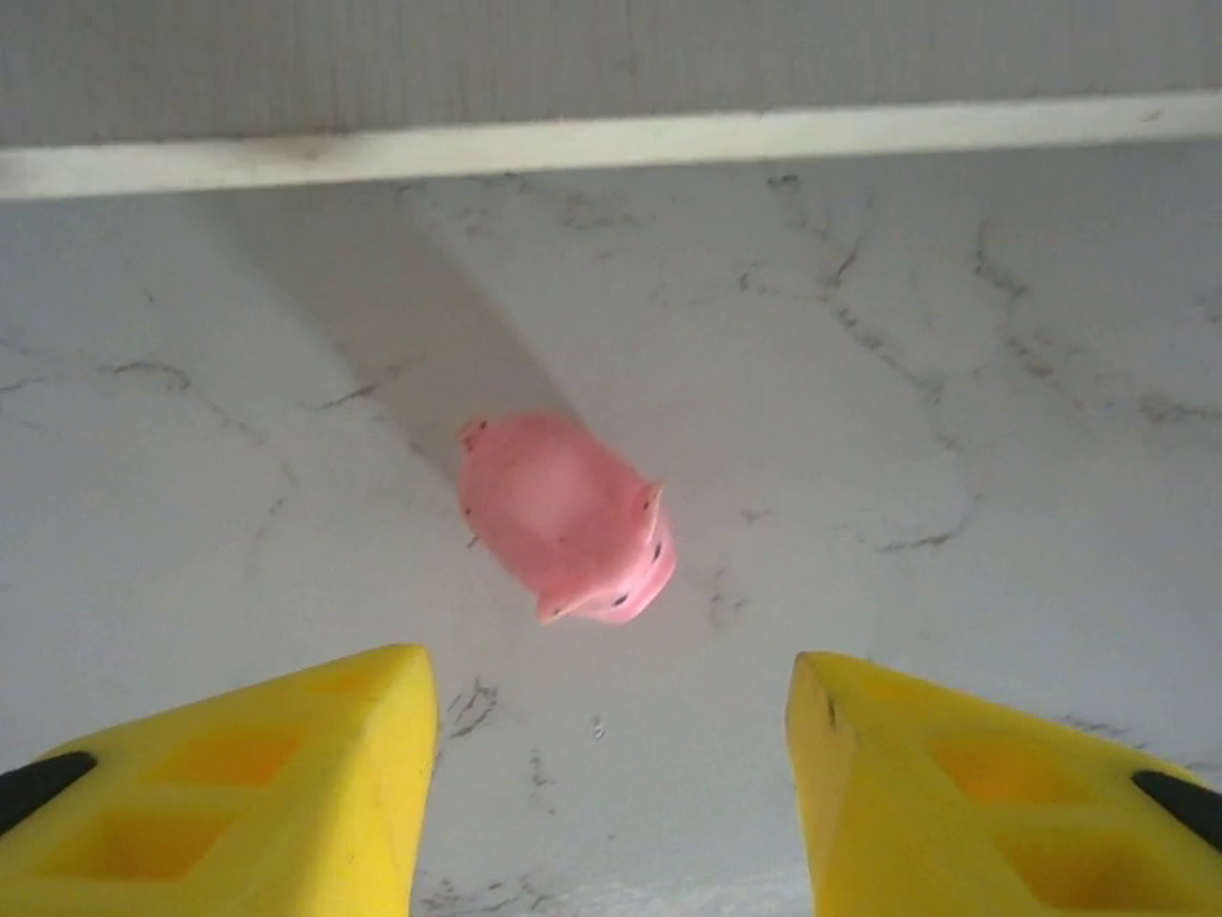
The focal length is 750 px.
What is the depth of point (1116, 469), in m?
0.171
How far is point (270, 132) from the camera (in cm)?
9.4
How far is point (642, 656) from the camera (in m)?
0.161
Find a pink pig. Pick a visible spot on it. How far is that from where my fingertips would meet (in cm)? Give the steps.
Where the fingertips would meet: pixel (616, 688), depth ≈ 9.5 cm
Pink pig: pixel (564, 516), depth ≈ 13.8 cm
Ahead = object depth − fingertip depth = 13.8 − 9.5 = 4.3 cm
Right of the fingertips ≈ -0.9 cm
Down from the fingertips ≈ -1.8 cm
Total distance = √(ahead² + right² + down²) = √(4.3² + (-0.9)² + (-1.8)²) = 4.7 cm
